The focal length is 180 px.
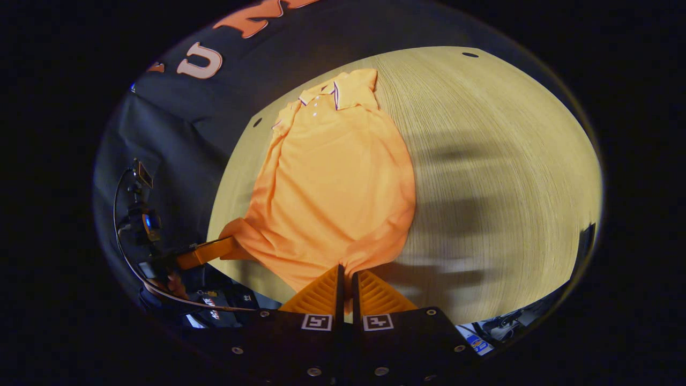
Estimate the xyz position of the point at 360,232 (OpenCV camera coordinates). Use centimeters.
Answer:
(1.8, 4.1, 17.4)

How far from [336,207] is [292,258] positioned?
9.1 centimetres

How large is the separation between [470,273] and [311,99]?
1.629ft

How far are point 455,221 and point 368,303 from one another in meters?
0.113

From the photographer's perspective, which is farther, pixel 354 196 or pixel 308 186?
pixel 308 186

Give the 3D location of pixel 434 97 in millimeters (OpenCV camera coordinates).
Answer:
(142, -178, 198)

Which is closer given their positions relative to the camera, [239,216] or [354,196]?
[354,196]

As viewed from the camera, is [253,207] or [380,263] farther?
[253,207]

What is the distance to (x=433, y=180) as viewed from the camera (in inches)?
6.33

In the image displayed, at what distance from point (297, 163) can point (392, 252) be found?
20.6 centimetres

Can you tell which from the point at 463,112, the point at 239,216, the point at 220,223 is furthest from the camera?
the point at 220,223

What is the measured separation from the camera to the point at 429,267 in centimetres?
13.2

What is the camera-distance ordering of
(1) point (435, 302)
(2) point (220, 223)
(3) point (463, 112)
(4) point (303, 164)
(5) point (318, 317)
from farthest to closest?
1. (2) point (220, 223)
2. (4) point (303, 164)
3. (3) point (463, 112)
4. (1) point (435, 302)
5. (5) point (318, 317)

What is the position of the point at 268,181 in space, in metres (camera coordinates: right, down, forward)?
(-0.130, -0.033, 0.276)

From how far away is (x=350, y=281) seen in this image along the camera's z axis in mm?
124

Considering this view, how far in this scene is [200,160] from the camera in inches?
29.74

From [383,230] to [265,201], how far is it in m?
0.196

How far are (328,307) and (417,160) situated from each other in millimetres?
181

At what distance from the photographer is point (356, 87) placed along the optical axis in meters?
0.287

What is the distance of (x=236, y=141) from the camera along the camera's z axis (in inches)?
29.73

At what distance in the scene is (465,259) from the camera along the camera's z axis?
117 millimetres

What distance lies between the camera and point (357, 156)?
21.5 cm

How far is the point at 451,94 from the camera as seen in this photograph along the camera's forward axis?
7.22 inches
